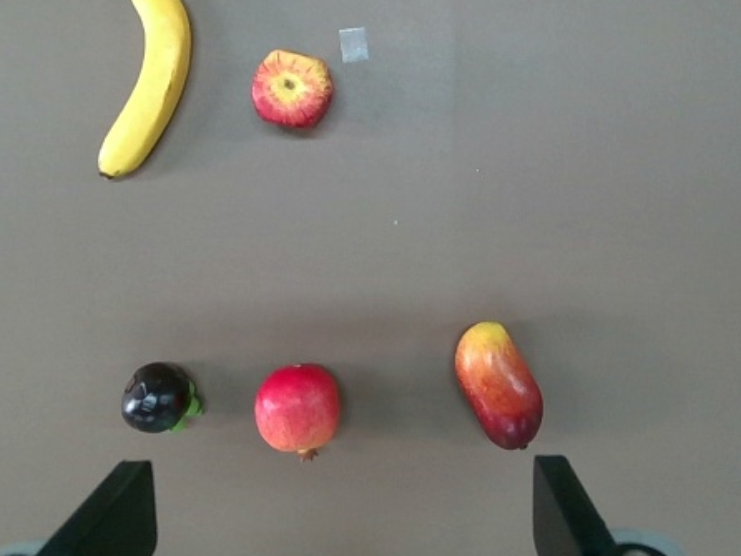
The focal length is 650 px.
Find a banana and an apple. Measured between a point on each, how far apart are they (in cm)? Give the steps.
Banana: pixel (148, 107), depth ≈ 56.7 cm
Apple: pixel (293, 82), depth ≈ 54.0 cm
Offset across the image ≈ 13.3 cm
Depth offset = 56.7 - 54.0 = 2.7 cm
Distance = √(offset across the image² + depth offset²) = √(13.3² + 2.7²) = 13.6 cm
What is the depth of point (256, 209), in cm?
60.7
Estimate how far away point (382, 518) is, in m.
0.64
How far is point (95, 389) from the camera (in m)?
0.63
